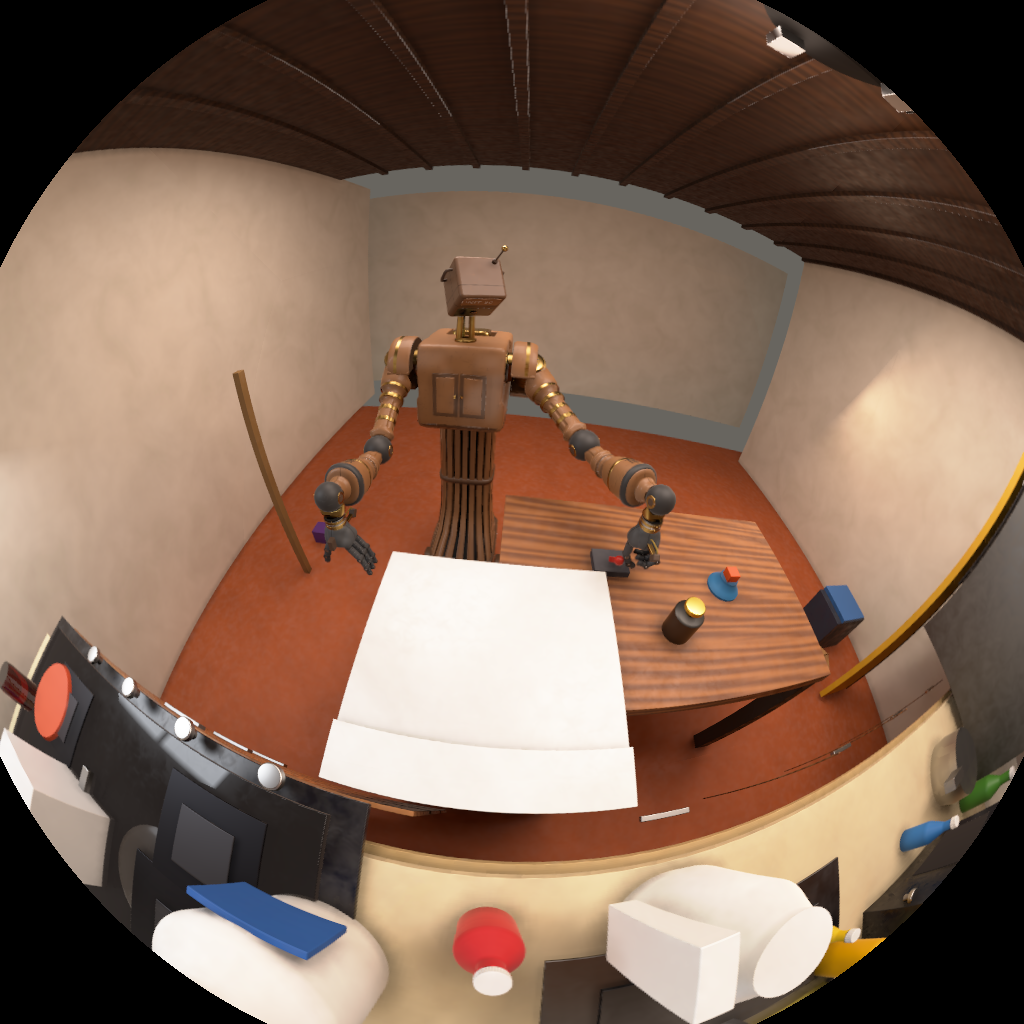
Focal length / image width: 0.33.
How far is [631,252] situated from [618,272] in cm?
32.4

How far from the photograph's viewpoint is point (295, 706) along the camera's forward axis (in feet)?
3.952

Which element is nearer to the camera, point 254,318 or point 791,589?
point 791,589

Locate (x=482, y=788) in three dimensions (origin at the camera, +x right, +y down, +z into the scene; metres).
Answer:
(-0.053, 0.494, 0.470)

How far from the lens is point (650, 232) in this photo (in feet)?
9.494

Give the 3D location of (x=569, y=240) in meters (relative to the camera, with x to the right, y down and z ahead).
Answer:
(0.674, -3.184, 3.091)

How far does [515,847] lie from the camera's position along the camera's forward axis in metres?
0.880

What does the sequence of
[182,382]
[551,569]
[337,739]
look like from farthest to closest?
[182,382], [551,569], [337,739]

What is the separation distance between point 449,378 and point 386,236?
3.769m

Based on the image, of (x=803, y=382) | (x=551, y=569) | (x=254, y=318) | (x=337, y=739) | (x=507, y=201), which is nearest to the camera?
(x=337, y=739)

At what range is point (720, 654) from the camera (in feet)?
2.516

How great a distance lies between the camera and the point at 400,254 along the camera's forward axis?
322.6 centimetres

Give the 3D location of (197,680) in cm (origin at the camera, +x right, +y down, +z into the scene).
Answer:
(-169.7, 90.9, 112.3)

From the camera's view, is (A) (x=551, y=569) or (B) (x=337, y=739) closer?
(B) (x=337, y=739)

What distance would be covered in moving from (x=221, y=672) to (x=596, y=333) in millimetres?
4848

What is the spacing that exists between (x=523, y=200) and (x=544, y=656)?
4424mm

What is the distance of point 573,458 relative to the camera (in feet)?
10.089

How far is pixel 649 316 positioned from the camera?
142.38 inches

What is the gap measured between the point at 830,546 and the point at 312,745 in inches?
148.98

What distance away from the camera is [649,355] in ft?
12.987

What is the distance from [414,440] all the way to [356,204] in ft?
8.738

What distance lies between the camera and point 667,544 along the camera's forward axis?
109.3cm
